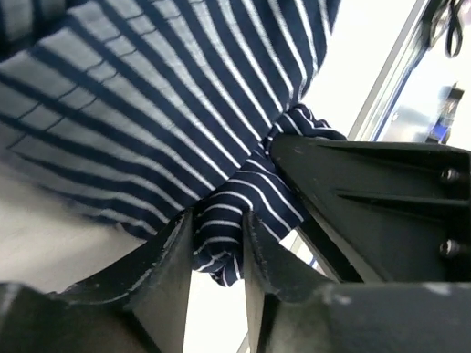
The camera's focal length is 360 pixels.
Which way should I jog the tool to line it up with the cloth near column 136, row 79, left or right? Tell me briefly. Left!
